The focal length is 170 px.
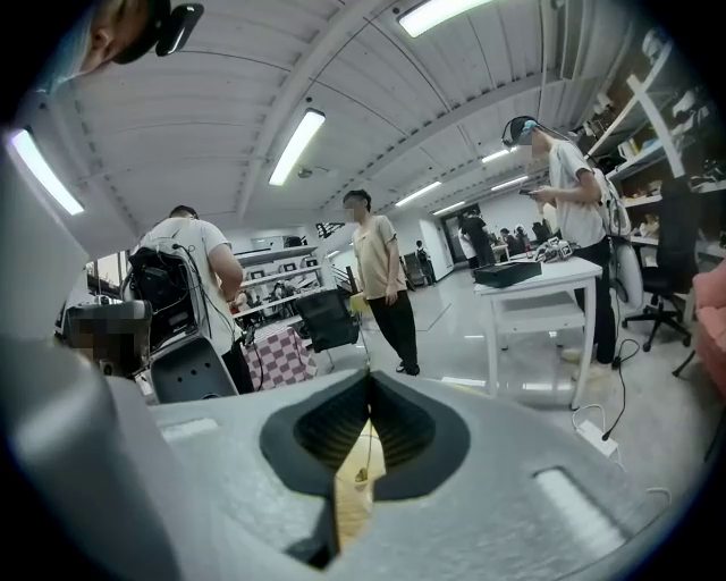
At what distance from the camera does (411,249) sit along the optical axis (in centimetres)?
561.3

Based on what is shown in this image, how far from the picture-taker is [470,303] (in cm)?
300.0

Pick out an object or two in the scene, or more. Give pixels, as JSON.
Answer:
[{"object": "white table", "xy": [538, 279]}]

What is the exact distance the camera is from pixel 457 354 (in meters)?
1.669

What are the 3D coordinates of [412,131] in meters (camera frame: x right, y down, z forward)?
(0.763, -2.600, 2.203)

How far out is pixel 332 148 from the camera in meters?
2.247

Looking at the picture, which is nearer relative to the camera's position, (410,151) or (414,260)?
(410,151)

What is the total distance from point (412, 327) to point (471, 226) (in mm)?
3627

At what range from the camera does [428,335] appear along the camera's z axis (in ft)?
7.721

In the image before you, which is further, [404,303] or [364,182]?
[364,182]

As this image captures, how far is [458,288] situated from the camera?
169.21 inches

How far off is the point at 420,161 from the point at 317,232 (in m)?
3.056

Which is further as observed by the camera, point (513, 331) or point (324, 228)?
point (324, 228)

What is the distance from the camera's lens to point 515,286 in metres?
0.631

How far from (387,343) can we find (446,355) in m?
0.980

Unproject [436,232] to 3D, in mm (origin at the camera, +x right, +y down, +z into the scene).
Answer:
(2452, -1980, 5623)

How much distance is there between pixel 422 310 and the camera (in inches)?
140.22

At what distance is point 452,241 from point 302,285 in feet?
17.014
